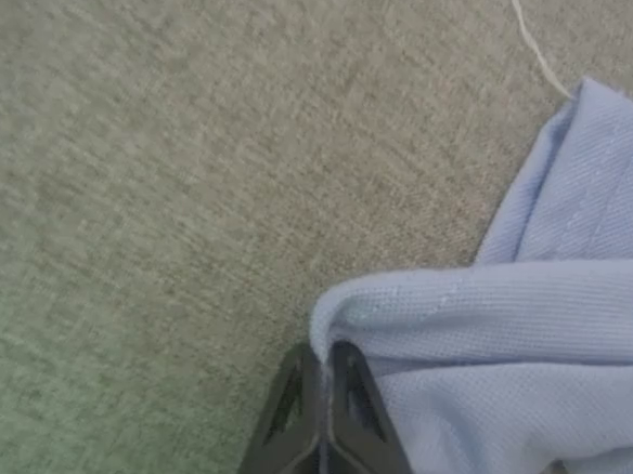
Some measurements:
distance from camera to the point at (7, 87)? about 8.5 centimetres
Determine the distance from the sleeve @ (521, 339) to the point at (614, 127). about 6.1 centimetres
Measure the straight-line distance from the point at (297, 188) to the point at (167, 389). about 4.2 centimetres
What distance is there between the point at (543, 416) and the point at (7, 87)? about 10.5 centimetres
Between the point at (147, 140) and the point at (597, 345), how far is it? about 9.3 centimetres
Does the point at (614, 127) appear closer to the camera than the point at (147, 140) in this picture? no
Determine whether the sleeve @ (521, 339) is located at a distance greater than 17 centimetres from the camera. no
